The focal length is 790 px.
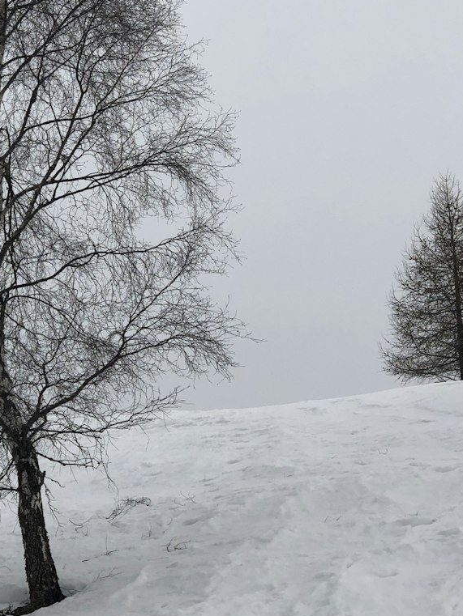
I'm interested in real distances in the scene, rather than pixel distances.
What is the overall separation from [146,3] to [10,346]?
464 centimetres

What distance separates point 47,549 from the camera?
9175mm

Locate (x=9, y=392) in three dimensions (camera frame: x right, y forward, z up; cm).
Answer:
(-245, 871, -94)

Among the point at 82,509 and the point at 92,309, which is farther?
the point at 82,509

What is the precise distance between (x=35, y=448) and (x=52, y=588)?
157cm

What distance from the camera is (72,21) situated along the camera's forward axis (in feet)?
31.2

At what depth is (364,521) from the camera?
9.47m

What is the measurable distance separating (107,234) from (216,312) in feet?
5.85

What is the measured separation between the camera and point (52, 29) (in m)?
9.43

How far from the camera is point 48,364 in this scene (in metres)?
8.60

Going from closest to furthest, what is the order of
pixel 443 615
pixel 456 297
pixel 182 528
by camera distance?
1. pixel 443 615
2. pixel 182 528
3. pixel 456 297

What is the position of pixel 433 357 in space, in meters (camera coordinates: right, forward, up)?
(5.60, 22.60, -1.34)

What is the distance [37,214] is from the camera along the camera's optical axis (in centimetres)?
963

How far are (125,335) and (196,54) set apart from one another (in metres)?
3.81

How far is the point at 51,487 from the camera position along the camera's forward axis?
13407 mm

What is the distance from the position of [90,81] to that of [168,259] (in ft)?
7.73

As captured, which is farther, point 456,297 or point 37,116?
point 456,297

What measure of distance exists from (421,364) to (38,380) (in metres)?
16.1

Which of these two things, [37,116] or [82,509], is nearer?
[37,116]

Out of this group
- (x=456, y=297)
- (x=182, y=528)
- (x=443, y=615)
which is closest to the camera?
(x=443, y=615)

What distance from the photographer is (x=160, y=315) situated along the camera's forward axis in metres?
8.77

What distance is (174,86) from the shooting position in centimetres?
967

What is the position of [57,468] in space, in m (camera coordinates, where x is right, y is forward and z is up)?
(-3.23, 14.85, -2.97)
